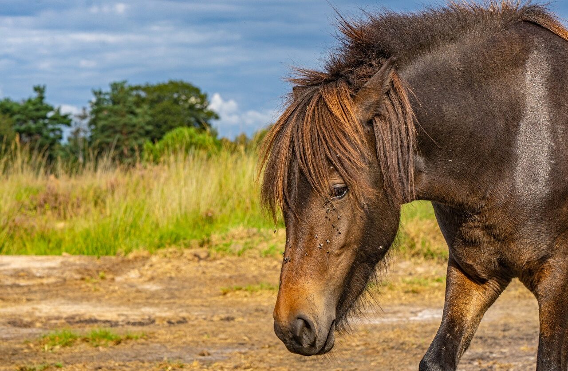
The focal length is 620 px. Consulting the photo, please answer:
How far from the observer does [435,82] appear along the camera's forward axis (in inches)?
113

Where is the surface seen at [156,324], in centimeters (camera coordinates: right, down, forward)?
(-122, 133, 600)

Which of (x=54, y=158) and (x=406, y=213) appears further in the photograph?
(x=54, y=158)

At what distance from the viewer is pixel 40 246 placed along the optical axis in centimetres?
918

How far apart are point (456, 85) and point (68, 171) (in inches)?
443

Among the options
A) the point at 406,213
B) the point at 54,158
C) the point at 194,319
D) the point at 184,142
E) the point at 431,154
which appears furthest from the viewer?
the point at 54,158

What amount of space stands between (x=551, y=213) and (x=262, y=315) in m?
3.86

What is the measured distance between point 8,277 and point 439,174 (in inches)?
265

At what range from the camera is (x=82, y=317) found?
6254mm

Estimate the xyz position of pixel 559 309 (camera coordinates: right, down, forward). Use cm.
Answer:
(128, 58, 291)

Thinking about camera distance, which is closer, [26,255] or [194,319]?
[194,319]

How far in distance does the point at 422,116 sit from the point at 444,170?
12.0 inches

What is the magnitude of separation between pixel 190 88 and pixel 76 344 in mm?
38856

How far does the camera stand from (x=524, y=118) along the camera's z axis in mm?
3033

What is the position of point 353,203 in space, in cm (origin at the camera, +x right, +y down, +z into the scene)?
(29, 8, 259)

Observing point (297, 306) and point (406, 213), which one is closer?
point (297, 306)

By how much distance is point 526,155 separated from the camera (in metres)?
3.01

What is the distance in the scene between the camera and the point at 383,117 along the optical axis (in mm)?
2643

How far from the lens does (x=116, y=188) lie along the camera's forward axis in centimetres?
1116

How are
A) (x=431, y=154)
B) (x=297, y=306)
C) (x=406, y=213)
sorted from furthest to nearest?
(x=406, y=213) → (x=431, y=154) → (x=297, y=306)

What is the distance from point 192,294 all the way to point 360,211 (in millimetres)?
5180

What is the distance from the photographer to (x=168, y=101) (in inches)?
1510

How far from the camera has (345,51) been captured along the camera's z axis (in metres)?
2.96
